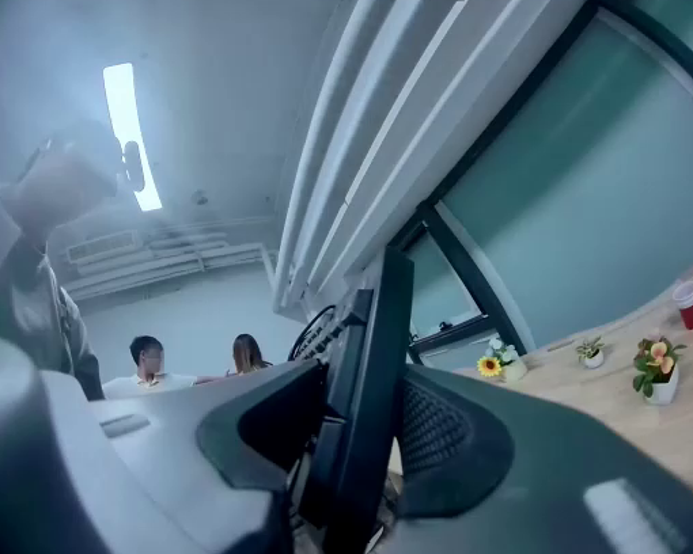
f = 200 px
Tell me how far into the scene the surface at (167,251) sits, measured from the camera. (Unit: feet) 6.5
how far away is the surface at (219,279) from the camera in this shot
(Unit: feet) 8.1
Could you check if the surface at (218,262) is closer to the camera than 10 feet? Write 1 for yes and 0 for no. 1
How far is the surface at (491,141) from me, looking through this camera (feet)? 2.7
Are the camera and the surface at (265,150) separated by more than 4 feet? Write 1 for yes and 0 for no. 1
